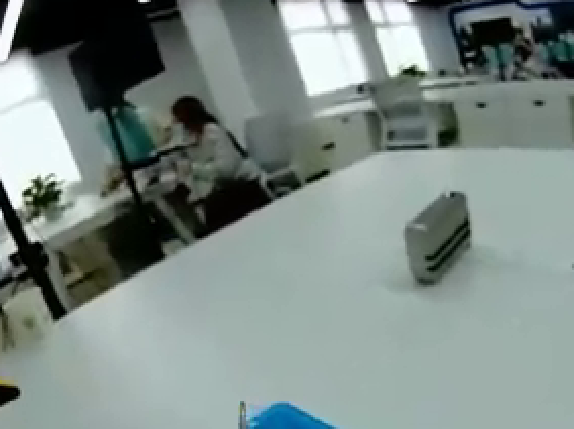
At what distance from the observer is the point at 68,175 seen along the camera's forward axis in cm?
393.4

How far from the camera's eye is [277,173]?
2.48 m

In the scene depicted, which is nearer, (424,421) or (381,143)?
(424,421)

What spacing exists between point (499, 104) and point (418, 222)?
229.9 cm

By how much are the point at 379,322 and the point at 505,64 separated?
5.39 meters

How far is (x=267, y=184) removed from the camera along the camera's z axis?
2417 millimetres

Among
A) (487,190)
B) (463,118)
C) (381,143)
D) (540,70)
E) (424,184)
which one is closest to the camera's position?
(487,190)

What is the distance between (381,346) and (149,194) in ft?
6.62

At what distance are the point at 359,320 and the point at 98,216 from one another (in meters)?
1.92

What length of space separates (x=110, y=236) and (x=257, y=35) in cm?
244.5

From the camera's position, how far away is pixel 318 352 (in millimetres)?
381

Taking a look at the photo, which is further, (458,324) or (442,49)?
(442,49)

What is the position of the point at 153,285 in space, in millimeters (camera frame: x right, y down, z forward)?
(-222, 115, 685)

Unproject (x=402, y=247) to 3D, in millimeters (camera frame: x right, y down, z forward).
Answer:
(154, 40, 560)

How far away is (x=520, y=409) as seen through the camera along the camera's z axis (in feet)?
0.80

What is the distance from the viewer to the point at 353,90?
576.7 cm

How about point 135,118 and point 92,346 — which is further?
point 135,118

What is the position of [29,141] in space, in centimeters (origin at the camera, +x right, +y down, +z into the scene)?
(-248.7, -84.5, 368.4)

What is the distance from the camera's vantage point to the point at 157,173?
234.2cm

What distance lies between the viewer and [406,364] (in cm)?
33.0

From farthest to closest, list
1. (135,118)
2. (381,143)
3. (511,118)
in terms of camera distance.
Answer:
(381,143) > (511,118) > (135,118)

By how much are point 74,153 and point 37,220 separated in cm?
138.9

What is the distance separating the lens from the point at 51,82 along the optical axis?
3.82 metres
